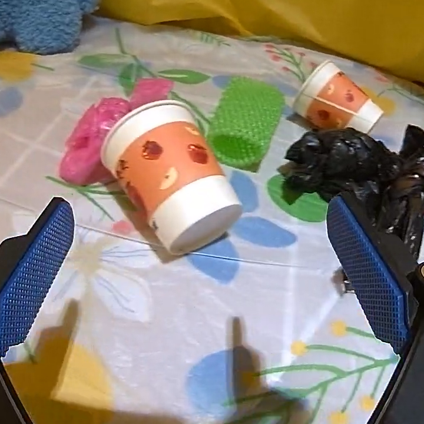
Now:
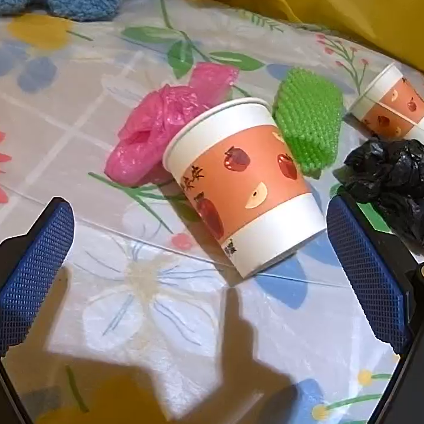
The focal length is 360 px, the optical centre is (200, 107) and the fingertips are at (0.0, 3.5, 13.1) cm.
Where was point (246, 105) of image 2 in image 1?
[164, 106]
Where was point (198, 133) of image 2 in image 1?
[122, 133]
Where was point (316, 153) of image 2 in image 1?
[248, 148]
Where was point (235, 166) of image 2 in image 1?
[151, 156]
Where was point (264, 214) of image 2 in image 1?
[174, 193]
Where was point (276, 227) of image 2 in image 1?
[186, 204]
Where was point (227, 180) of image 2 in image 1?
[145, 168]
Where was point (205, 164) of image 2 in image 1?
[129, 157]
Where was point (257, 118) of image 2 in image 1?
[173, 116]
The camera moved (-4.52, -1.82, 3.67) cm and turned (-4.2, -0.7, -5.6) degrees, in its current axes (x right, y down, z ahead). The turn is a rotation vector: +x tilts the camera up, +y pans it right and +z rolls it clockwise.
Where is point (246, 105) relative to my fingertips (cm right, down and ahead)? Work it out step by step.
Same point in image 1: (164, 106)
Lens distortion: small
With the camera's turn undone = (164, 106) rotated by (4.2, 0.7, 5.6) degrees = (170, 76)
Shift in x = 170 - 246 = -76 px
Pixels from centre = 170 - 200 = -30 px
Depth = (focal length · move right - pixels from centre · move ahead) / shift = (360 · (-4.52) - (-30) · 3.67) / (-76) = (-1627.2 - (-110.1)) / (-76) = -1517.1 / (-76) = 20.0 cm
Right of the camera = (x - centre x) · depth / focal length = (246 - 200) · 20.0 / 360 = 2.6 cm
Down from the camera = (y - centre y) · depth / focal length = (105 - 107) · 20.0 / 360 = -0.1 cm
Offset = (right, down, depth) - fingertips = (2.6, -0.1, 20.0) - (0.0, 3.5, 13.1) = (2.6, -3.6, 6.9) cm
Between the fingers? no
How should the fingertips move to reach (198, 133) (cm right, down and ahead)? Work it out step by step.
Same point in image 1: (122, 133)
Lens distortion: small
With the camera's turn undone = (122, 133) rotated by (4.2, 0.7, 5.6) degrees = (126, 99)
Shift in x = 126 - 198 = -72 px
Pixels from centre = 126 - 200 = -74 px
Depth = (focal length · move right - pixels from centre · move ahead) / shift = (360 · (-4.52) - (-74) · 3.67) / (-72) = (-1627.2 - (-271.58)) / (-72) = -1355.62 / (-72) = 18.8 cm
Right of the camera = (x - centre x) · depth / focal length = (198 - 200) · 18.8 / 360 = -0.1 cm
Down from the camera = (y - centre y) · depth / focal length = (133 - 107) · 18.8 / 360 = 1.4 cm
Offset = (right, down, depth) - fingertips = (-0.1, 1.4, 18.8) - (0.0, 3.5, 13.1) = (-0.1, -2.1, 5.7) cm
Between the fingers? no
